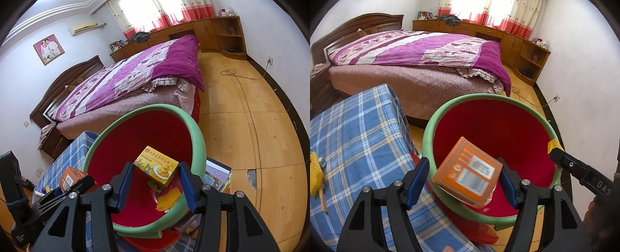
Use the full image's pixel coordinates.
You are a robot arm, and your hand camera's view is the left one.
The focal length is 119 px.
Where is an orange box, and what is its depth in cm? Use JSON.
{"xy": [67, 178], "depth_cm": 14.0}
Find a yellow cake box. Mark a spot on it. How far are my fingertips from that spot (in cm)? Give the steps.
Where the fingertips would meet: pixel (156, 167), depth ≈ 12.9 cm
Yellow cake box: pixel (157, 167), depth ≈ 11.3 cm
Forward = object depth - fingertip depth = 11.3 - 12.9 = -1.6 cm
Right of the fingertips ≈ 0.1 cm
Down from the fingertips ≈ -0.5 cm
Total distance = √(forward² + right² + down²) = √((-1.6)² + 0.1² + (-0.5)²) = 1.7 cm
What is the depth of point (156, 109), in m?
0.232
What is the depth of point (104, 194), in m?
0.067
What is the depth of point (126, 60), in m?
1.727
